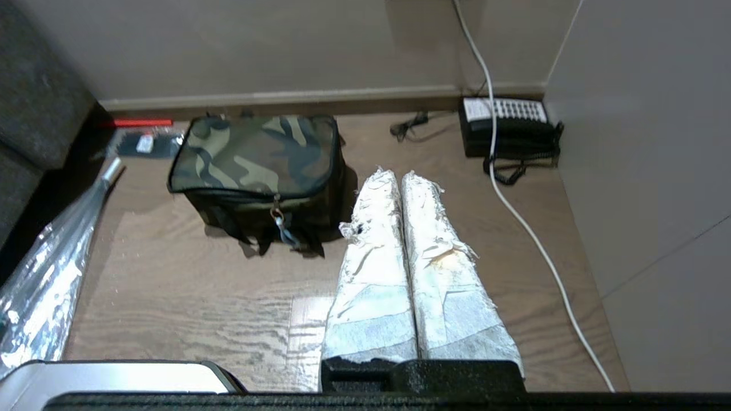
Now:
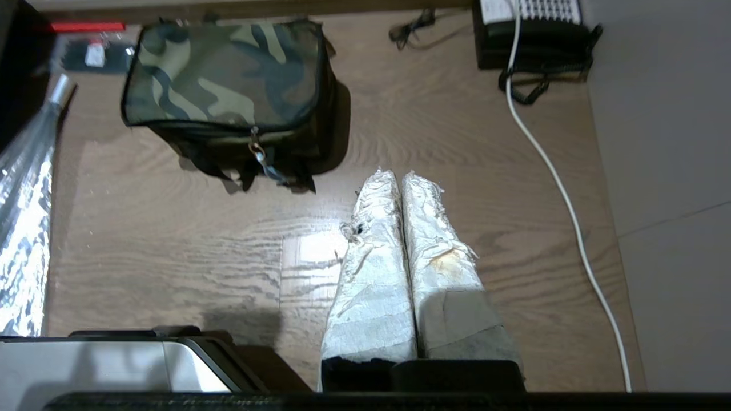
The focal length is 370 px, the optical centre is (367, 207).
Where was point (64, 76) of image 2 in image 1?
[117, 159]
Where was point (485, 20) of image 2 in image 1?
[468, 119]
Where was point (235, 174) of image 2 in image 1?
[253, 240]
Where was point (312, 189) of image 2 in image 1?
[321, 255]
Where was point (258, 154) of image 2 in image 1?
[277, 218]
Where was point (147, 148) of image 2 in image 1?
[177, 218]
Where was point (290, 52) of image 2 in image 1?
[310, 138]
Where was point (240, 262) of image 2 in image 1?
[252, 319]
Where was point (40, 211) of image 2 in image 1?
[75, 271]
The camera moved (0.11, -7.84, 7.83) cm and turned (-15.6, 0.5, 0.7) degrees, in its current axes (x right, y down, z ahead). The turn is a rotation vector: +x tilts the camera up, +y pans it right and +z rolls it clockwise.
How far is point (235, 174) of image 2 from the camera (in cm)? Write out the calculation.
Match in image 1: (253, 240)
Lens distortion: small
Without the rotation = (253, 240) rotated by (15.6, -0.5, -0.7) degrees = (248, 140)
Parallax in y = 140 - 174 = -34 px
Pixels from centre = 140 - 207 = -67 px
Depth = (focal length * move down - pixels from centre * move ahead) / parallax = (370 * (-7.84) - (-67) * 7.83) / (-34) = (-2900.8 - (-524.61)) / (-34) = -2376.19 / (-34) = 69.9 cm
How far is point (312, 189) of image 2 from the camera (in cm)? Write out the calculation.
Match in image 1: (321, 255)
Lens distortion: small
Without the rotation = (321, 255) rotated by (15.6, -0.5, -0.7) degrees = (318, 154)
Parallax in y = 154 - 189 = -35 px
Pixels from centre = 154 - 207 = -53 px
Depth = (focal length * move down - pixels from centre * move ahead) / parallax = (370 * (-7.84) - (-53) * 7.83) / (-35) = (-2900.8 - (-414.99)) / (-35) = -2485.81 / (-35) = 71.0 cm
